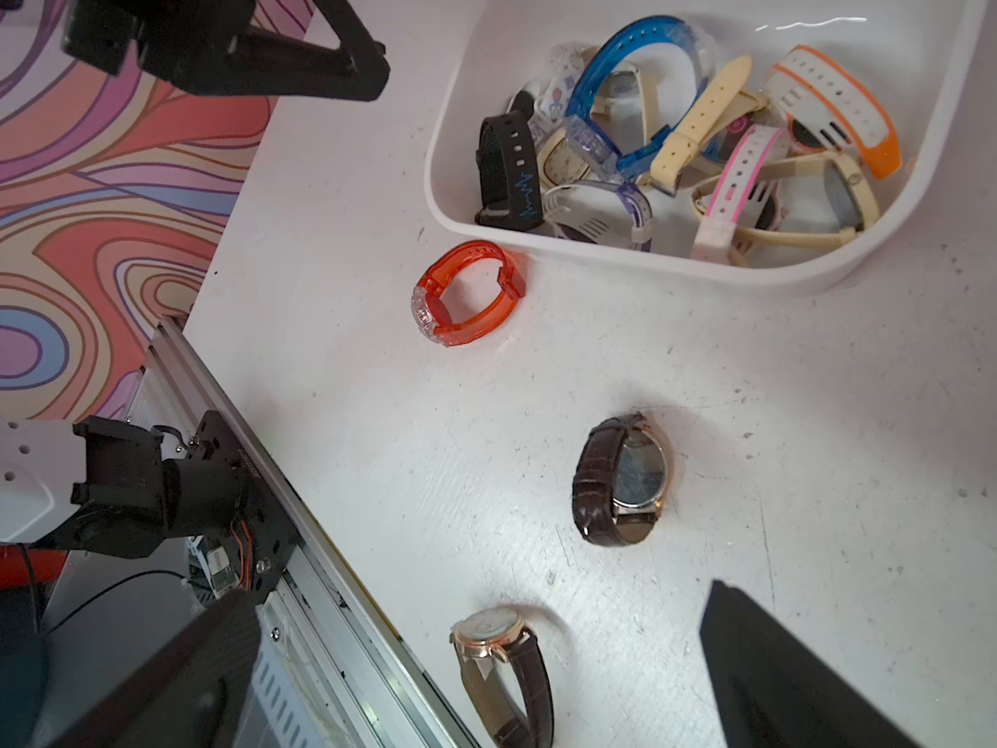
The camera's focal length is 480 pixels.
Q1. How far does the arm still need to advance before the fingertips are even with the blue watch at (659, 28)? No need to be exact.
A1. Approx. 25 cm.

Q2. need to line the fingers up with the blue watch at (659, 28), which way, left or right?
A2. Right.

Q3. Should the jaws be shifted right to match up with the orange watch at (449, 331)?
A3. No.

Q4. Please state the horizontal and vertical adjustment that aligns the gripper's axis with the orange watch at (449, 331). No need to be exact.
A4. Left: 3 cm, down: 5 cm.

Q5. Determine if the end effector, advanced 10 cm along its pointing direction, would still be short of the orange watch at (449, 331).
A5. Yes.

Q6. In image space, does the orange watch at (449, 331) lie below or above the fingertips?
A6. Above.

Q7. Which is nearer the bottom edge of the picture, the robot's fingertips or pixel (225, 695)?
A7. Pixel (225, 695).

